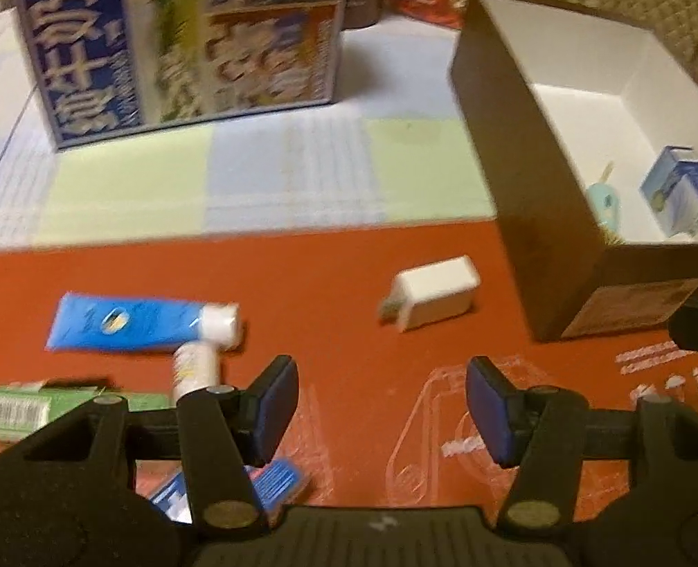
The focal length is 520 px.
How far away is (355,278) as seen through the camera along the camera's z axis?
1.255 ft

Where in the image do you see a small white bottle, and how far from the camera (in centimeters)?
(194, 368), 30.0 centimeters

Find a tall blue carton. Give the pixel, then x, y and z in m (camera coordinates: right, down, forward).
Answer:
[183, 8], at (-0.134, -0.212, 0.351)

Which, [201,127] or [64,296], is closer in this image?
[64,296]

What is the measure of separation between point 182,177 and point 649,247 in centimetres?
36.0

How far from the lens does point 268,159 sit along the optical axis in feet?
1.446

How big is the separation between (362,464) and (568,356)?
0.566ft

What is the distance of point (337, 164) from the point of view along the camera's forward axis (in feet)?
1.463

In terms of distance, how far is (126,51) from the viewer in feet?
1.193

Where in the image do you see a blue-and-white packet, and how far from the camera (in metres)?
[277, 482], 0.262 metres

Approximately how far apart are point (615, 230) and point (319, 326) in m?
0.266

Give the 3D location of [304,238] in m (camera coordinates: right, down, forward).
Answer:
(-0.035, -0.035, 0.398)

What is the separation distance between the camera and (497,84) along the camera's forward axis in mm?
404

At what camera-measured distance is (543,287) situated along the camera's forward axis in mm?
343

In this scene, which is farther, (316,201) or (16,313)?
(316,201)

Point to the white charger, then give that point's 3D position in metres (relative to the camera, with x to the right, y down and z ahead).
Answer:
(433, 291), at (0.054, 0.006, 0.333)

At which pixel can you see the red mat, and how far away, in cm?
[327, 278], 38.0 cm

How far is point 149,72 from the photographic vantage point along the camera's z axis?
15.29 inches

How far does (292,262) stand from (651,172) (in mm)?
361

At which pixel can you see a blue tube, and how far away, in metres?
(134, 321), 0.331 metres

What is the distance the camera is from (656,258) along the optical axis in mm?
281

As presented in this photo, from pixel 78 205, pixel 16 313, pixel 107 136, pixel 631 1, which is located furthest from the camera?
pixel 631 1

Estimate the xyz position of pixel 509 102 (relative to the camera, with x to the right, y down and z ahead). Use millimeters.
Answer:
(129, -145, 384)
